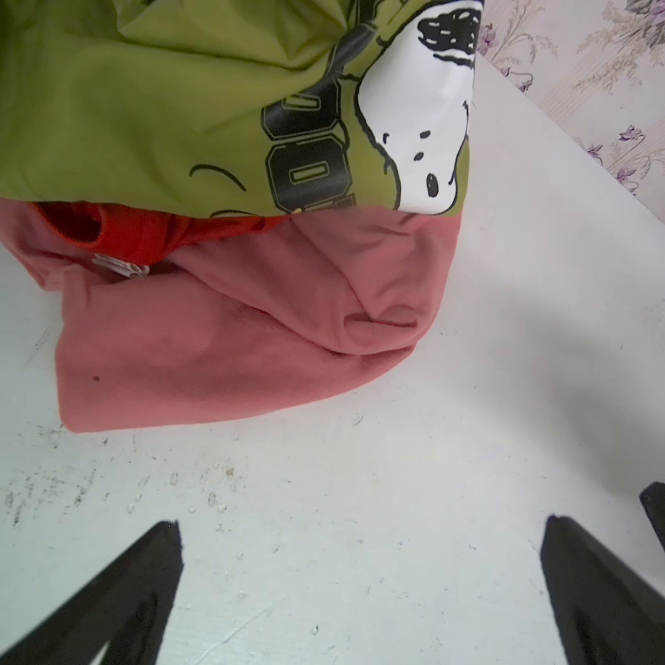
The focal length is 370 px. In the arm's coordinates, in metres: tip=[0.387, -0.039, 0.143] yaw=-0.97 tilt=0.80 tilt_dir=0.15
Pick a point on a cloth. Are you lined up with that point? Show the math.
Cloth: at (243, 345)
Going straight down, the gripper lands at: (263, 477)
Gap right in the picture ≈ -0.018 m
Gap up in the picture ≈ 0.067 m
Picture right, in the arm's axes = (cos(yaw), sin(yaw)) = (cos(-0.97), sin(-0.97)) = (0.565, -0.825)
Picture up, in the arm's axes = (-sin(yaw), cos(yaw)) = (0.825, 0.565)
Move = gap right × picture right + gap up × picture up = -0.018 × (0.565, -0.825) + 0.067 × (0.825, 0.565) = (0.045, 0.053) m
Target = tip + move = (0.387, -0.039) + (0.045, 0.053) = (0.432, 0.014) m
Distance to move = √(0.045² + 0.053²) = 0.070 m
Lined up (within 0.02 m)? 0.070 ≥ 0.02, so no
